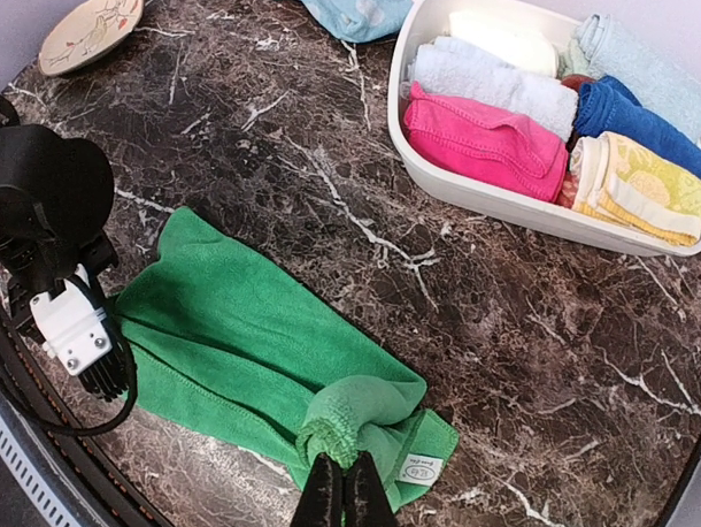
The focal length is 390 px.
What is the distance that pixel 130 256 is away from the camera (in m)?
0.356

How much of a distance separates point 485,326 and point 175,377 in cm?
28.1

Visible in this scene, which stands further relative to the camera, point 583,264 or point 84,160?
point 583,264

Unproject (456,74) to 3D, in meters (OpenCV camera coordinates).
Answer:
(0.104, -0.184, 0.344)

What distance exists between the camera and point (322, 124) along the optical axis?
39.9 cm

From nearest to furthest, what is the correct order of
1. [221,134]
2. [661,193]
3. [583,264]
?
[661,193] → [583,264] → [221,134]

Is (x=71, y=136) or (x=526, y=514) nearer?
(x=526, y=514)

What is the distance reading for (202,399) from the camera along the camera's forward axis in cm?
31.1

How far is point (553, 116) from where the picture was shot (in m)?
0.336

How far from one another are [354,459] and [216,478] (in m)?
0.281

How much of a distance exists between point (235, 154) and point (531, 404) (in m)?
0.379

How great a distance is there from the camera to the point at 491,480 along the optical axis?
29.7cm

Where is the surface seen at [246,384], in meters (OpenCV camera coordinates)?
(-0.087, 0.102, 0.313)

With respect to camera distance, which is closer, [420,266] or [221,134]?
[420,266]

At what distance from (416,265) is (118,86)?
442 millimetres

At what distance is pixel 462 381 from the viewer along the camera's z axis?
32.3 centimetres

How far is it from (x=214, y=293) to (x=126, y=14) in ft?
1.612

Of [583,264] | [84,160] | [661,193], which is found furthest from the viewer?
[583,264]

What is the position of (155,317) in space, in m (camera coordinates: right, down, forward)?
(-0.180, 0.049, 0.332)

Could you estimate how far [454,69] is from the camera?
343 mm

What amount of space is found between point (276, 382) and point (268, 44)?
1.306ft

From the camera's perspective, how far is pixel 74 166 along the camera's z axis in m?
0.163

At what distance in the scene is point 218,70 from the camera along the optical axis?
0.426 m
